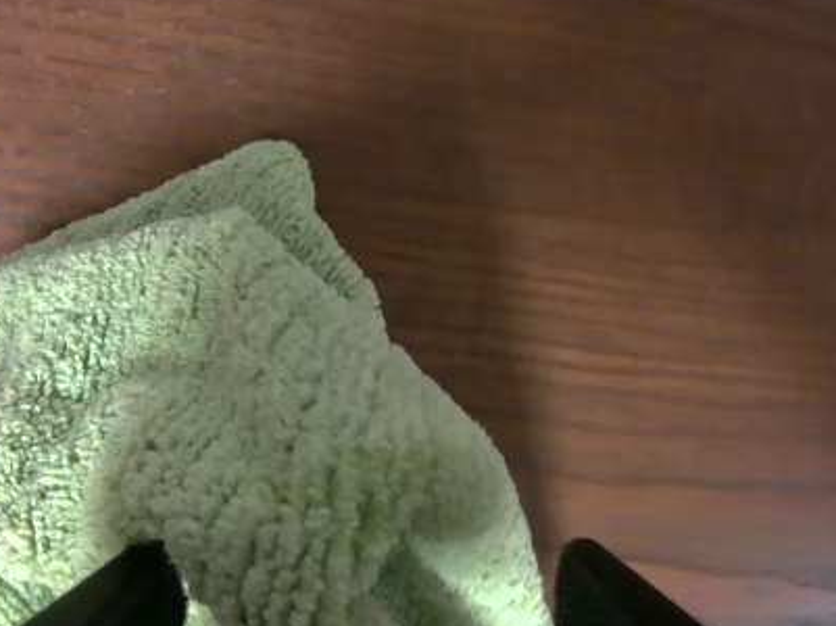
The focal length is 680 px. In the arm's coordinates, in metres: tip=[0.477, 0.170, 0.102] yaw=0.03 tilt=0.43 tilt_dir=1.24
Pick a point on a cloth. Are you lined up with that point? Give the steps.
Cloth: pixel (317, 528)
Spot straight below the gripper: (359, 579)
Offset right in the image ≈ -0.006 m
Offset up in the image ≈ 0.007 m
Image right, in the arm's axes = (cos(yaw), sin(yaw)) = (cos(0.03), sin(0.03)) = (1.000, 0.030)
Image up, in the arm's axes = (-sin(yaw), cos(yaw)) = (-0.030, 1.000)
Move = offset right * image right + offset up * image up = -0.006 * (1.000, 0.030) + 0.007 * (-0.030, 1.000) = (-0.006, 0.007) m
Goal = tip + move = (0.477, 0.170) + (-0.006, 0.007) = (0.471, 0.177) m
Distance to move = sqrt((-0.006)^2 + 0.007^2) = 0.009 m
Lined up (within 0.02 m)? 0.009 < 0.02, so yes
